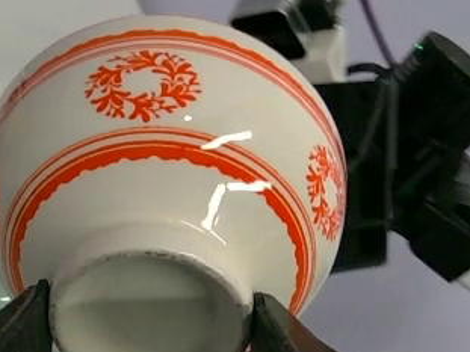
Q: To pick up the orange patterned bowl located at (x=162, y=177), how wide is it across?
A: 8.2 cm
